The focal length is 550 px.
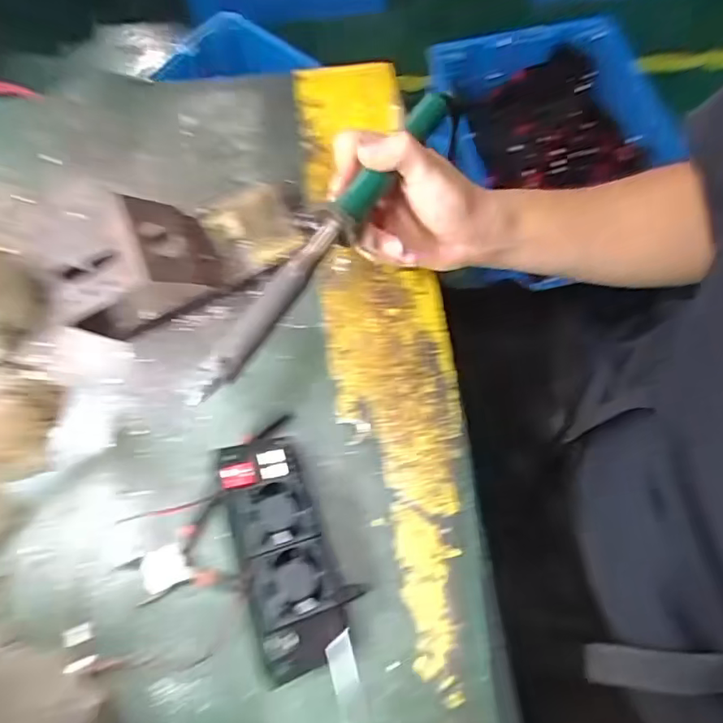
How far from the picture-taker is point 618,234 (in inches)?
16.01

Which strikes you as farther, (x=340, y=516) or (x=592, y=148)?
(x=592, y=148)

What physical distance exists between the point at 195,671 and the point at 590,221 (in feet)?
1.33

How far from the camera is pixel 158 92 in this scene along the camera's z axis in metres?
0.50

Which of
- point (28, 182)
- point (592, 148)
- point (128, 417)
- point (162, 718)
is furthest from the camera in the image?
point (592, 148)

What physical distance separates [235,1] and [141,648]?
1.63 meters

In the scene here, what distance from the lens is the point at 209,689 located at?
334 millimetres

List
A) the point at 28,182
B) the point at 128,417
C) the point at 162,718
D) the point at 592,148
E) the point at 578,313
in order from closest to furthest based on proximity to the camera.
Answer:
the point at 162,718 < the point at 128,417 < the point at 28,182 < the point at 578,313 < the point at 592,148

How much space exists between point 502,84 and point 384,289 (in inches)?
37.04

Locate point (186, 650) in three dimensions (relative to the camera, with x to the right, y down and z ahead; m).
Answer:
(-0.109, 0.180, 0.342)

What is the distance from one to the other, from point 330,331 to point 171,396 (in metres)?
0.13

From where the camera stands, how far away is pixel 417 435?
393mm

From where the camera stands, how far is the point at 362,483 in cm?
38.0

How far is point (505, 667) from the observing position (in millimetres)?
346

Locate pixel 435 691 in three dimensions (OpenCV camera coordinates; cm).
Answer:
(4.5, 20.1, 33.4)

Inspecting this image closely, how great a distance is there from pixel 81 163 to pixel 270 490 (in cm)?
33.9

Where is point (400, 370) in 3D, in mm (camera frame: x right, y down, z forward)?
(29, 7, 412)

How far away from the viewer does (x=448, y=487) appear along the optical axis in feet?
1.25

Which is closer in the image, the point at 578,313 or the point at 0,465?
the point at 0,465

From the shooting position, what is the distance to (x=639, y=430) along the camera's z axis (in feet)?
1.36

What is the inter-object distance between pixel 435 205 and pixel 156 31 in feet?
4.87

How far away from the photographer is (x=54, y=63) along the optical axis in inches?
56.00

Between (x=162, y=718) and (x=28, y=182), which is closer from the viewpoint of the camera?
(x=162, y=718)
